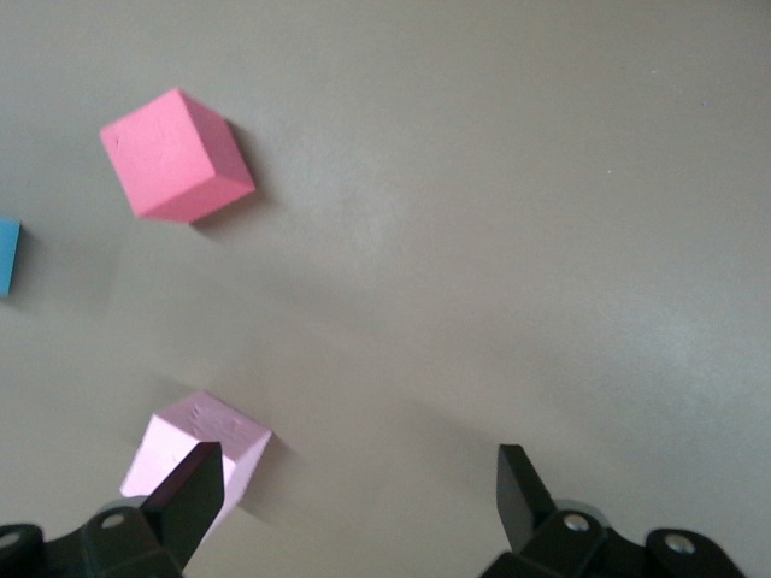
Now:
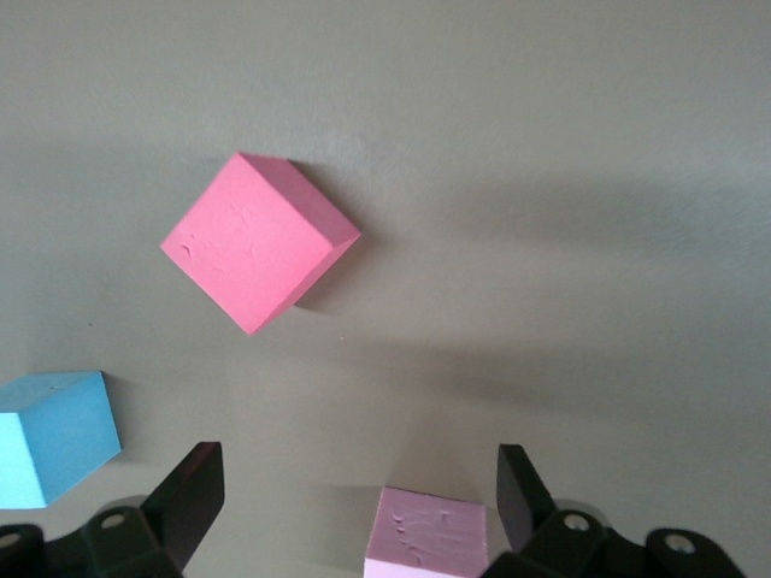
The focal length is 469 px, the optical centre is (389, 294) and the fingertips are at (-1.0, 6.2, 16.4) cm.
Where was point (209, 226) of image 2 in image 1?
[138, 131]
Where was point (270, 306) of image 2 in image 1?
[159, 199]
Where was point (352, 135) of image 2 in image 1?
[275, 117]
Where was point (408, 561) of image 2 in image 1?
[186, 429]
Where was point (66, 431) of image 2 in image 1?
out of view
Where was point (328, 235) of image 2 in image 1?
[216, 166]
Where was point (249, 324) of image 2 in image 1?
[140, 207]
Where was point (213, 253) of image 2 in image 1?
[134, 150]
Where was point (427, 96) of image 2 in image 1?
[334, 111]
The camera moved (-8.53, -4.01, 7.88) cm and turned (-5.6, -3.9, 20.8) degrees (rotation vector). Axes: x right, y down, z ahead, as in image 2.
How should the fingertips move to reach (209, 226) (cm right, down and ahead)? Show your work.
Match in image 1: (138, 131)
Lens distortion: small
Without the rotation = (138, 131) rotated by (5.6, 3.9, -20.8) degrees = (122, 181)
Parallax in x = 122 - 209 = -87 px
Pixels from centre = 122 - 389 = -267 px
Depth = (focal length · move right - pixels from centre · move ahead) / parallax = (469 · (-8.53) - (-267) · 7.88) / (-87) = (-4000.57 - (-2103.96)) / (-87) = -1896.61 / (-87) = 21.8 cm
Right of the camera = (x - centre x) · depth / focal length = (209 - 389) · 21.8 / 469 = -8.4 cm
Down from the camera = (y - centre y) · depth / focal length = (226 - 294) · 21.8 / 469 = -3.2 cm
Offset = (right, down, depth) - fingertips = (-8.4, -3.2, 21.8) - (-1.0, 6.2, 16.4) = (-7.4, -9.4, 5.4) cm
Is that point where the fingertips would close? no
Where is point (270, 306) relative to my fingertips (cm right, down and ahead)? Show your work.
Match in image 1: (159, 199)
Lens distortion: small
Without the rotation = (159, 199) rotated by (5.6, 3.9, -20.8) degrees = (167, 237)
Parallax in x = 167 - 270 = -103 px
Pixels from centre = 167 - 389 = -222 px
Depth = (focal length · move right - pixels from centre · move ahead) / parallax = (469 · (-8.53) - (-222) · 7.88) / (-103) = (-4000.57 - (-1749.36)) / (-103) = -2251.21 / (-103) = 21.9 cm
Right of the camera = (x - centre x) · depth / focal length = (270 - 389) · 21.9 / 469 = -5.6 cm
Down from the camera = (y - centre y) · depth / focal length = (306 - 294) · 21.9 / 469 = 0.6 cm
Offset = (right, down, depth) - fingertips = (-5.6, 0.6, 21.9) - (-1.0, 6.2, 16.4) = (-4.6, -5.6, 5.5) cm
Is that point where the fingertips would close? no
